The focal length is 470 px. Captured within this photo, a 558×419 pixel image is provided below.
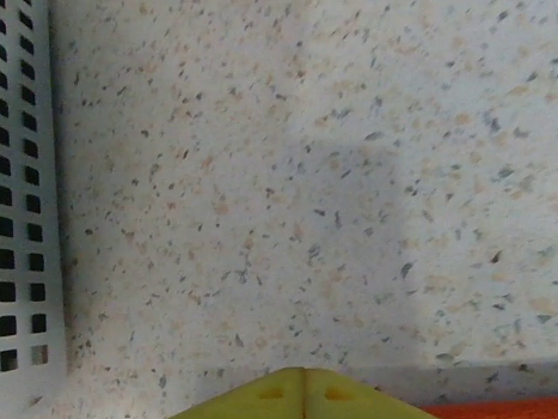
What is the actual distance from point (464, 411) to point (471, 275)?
0.034m

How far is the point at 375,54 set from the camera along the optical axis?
142mm

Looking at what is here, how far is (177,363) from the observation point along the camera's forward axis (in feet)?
0.519

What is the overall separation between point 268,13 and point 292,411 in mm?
133

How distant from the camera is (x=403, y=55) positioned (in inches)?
5.43

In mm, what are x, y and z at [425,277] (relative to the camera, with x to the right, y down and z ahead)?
(41, 19, 126)

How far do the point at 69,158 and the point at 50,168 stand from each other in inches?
0.56

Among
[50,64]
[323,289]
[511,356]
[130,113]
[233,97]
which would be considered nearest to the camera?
[511,356]

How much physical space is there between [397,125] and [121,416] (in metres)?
0.137

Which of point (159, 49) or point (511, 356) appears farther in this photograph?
point (159, 49)

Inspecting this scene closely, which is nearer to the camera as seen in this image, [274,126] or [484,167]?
[484,167]

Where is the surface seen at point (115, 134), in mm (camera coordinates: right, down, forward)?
(-64, -29, 185)

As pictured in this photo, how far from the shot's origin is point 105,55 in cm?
19.3

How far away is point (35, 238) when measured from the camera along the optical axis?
166 millimetres

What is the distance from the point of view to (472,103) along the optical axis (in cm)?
12.7

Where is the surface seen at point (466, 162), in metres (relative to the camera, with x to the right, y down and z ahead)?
(0.052, -0.013, 0.126)

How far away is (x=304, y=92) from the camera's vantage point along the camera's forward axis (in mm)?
151

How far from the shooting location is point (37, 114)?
0.179m

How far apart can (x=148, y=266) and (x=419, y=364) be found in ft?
0.324

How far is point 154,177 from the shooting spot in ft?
0.567

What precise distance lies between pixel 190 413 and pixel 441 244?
0.270 ft

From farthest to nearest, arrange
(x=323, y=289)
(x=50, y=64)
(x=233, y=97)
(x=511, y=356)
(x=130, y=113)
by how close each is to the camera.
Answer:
(x=50, y=64) → (x=130, y=113) → (x=233, y=97) → (x=323, y=289) → (x=511, y=356)
